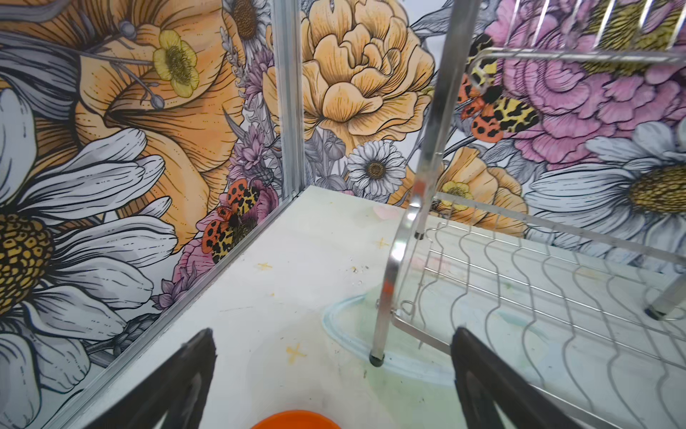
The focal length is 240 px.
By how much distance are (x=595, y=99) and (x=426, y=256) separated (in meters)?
0.32

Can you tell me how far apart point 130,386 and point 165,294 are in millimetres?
125

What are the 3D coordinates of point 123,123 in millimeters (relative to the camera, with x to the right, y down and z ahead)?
(-222, -82, 253)

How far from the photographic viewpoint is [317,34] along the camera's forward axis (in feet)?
1.46

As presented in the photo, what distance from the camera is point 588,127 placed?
359mm

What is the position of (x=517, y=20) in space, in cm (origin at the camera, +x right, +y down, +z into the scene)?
(25.9, -24.5, 33.8)

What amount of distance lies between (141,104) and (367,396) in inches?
14.74

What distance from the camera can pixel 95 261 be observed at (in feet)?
0.84

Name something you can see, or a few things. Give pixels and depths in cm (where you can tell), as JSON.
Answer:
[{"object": "rack leg", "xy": [393, 267], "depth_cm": 21.1}, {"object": "plain orange bowl", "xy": [295, 423]}]

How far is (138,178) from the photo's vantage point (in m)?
0.28

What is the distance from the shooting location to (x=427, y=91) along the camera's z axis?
1.385 ft

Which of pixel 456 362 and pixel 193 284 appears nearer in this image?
pixel 456 362

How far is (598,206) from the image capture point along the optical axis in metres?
0.40

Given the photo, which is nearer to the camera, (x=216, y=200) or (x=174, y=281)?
(x=174, y=281)

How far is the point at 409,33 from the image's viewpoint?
393 mm

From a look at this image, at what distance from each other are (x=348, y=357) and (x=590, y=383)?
258 millimetres

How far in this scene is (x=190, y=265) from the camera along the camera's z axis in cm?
37.6

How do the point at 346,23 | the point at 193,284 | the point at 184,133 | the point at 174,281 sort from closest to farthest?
the point at 184,133 → the point at 174,281 → the point at 193,284 → the point at 346,23
